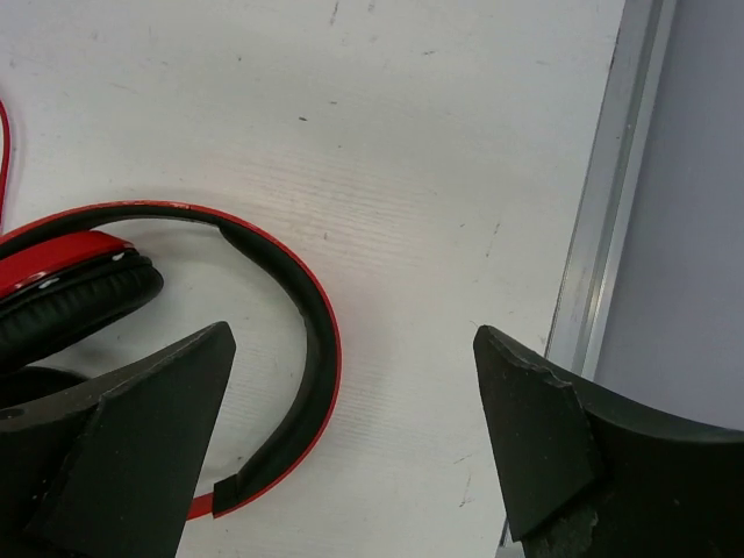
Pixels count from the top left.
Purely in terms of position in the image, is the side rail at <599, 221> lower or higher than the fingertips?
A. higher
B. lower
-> A.
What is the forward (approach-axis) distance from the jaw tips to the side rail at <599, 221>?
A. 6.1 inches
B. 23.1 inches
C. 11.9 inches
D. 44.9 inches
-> A.
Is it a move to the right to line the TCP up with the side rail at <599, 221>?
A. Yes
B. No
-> A.
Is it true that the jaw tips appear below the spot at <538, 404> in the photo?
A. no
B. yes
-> A.
